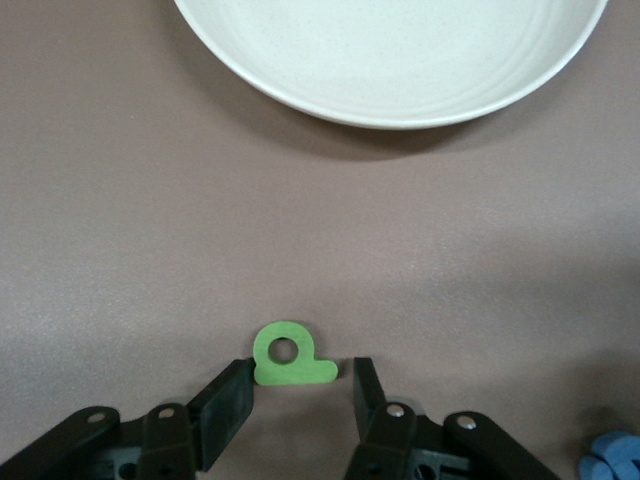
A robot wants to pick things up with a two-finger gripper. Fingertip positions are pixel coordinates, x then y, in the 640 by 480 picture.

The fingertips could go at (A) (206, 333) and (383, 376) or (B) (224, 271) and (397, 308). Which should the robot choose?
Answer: A

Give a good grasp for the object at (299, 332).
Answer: [[281, 294], [295, 411]]

